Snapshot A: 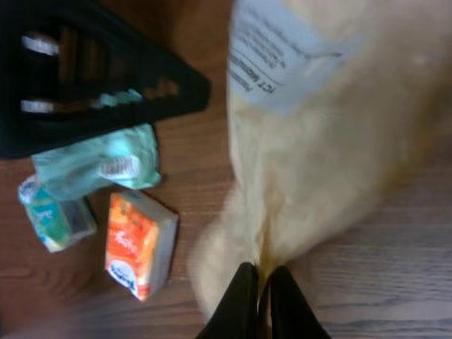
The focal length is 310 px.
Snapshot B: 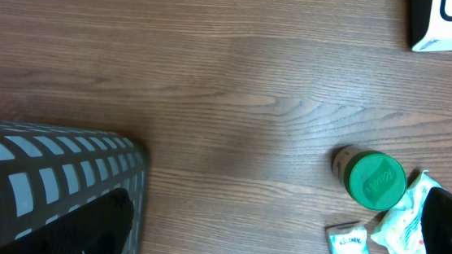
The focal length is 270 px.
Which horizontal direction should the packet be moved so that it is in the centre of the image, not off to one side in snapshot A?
Right
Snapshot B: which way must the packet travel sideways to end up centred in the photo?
Left
